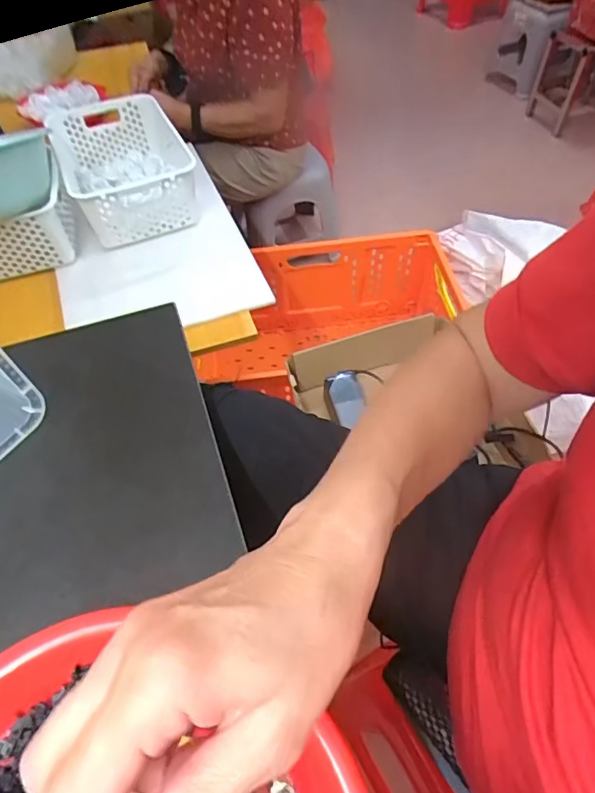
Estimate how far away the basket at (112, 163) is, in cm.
92.1
